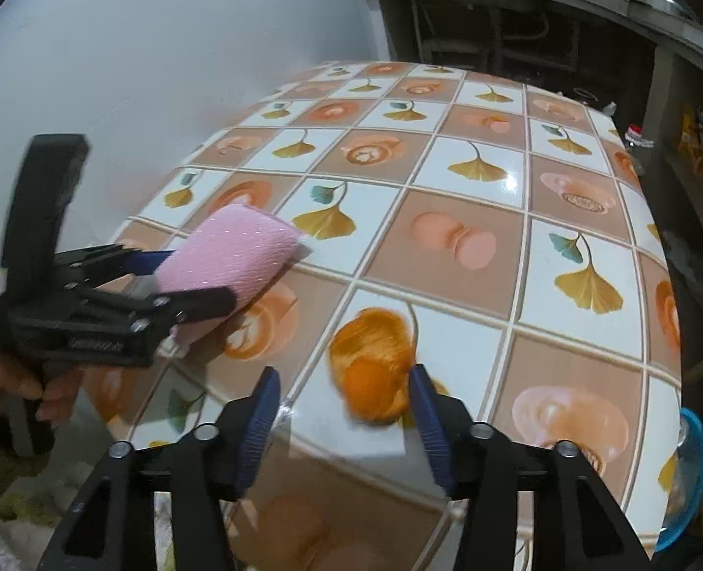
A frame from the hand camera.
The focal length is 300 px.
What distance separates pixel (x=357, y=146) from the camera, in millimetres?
276 millimetres
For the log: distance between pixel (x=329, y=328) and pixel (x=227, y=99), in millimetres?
485 millimetres
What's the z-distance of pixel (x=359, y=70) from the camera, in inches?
17.7 inches
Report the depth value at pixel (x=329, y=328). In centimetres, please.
16.5 centimetres
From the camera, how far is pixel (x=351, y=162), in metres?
0.260 metres
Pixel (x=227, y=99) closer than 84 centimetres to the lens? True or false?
True
